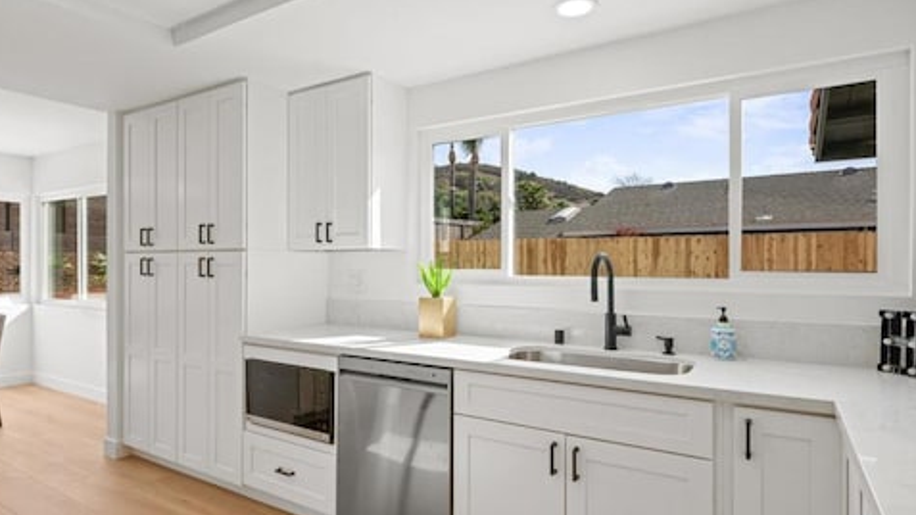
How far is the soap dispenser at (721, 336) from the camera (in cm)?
231.2
